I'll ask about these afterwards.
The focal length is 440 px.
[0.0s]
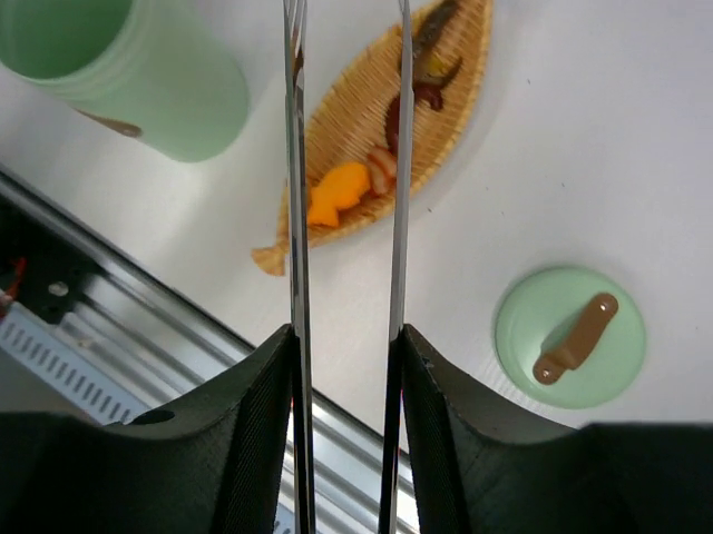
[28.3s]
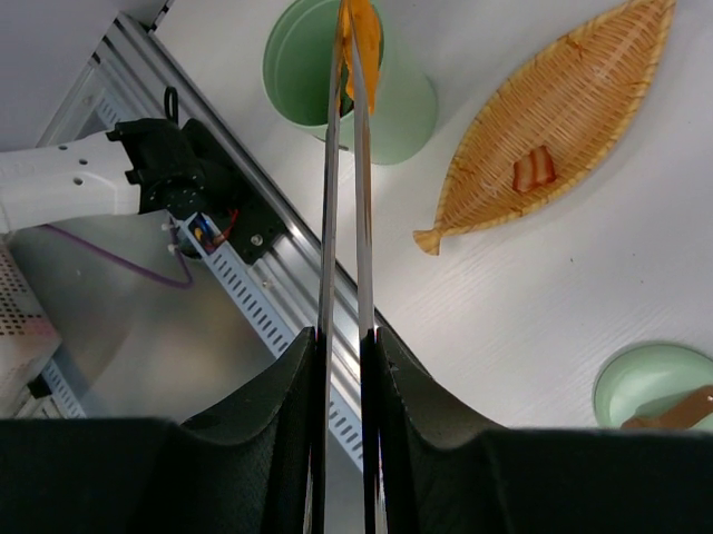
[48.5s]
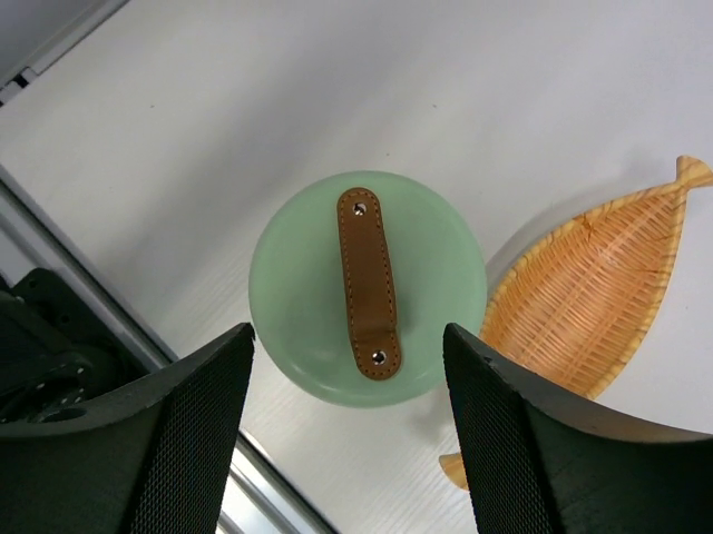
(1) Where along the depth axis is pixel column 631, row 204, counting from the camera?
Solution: Looks like 32.5cm.
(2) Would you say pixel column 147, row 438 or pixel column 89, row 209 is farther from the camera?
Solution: Pixel column 89, row 209, by depth.
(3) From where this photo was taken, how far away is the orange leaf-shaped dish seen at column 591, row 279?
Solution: It's about 34.8cm away.
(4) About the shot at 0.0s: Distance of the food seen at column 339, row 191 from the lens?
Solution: Approximately 33.9cm.
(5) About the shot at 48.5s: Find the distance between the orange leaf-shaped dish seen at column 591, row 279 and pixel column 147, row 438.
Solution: approx 35.5cm
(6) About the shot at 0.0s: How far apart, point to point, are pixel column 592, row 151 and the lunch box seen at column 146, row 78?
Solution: ~32.9cm
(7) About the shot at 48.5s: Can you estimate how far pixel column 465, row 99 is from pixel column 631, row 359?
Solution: Roughly 25.6cm in a straight line.
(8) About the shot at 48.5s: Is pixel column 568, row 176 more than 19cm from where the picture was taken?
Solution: yes
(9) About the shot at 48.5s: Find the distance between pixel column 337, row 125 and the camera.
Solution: Estimated at 37.5cm.
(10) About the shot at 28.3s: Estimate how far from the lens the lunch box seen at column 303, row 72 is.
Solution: It's 38.5cm away.
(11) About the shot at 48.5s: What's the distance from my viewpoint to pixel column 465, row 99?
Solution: 37.8cm from the camera.
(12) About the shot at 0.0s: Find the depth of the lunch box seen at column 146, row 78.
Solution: Around 26.7cm.
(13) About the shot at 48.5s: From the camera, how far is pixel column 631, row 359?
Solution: I'd say 34.6cm.
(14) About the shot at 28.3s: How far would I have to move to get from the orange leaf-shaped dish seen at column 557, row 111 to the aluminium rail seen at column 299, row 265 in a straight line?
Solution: Around 30.9cm.
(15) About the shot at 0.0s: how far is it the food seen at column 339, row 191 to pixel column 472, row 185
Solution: It comes to 11.1cm.
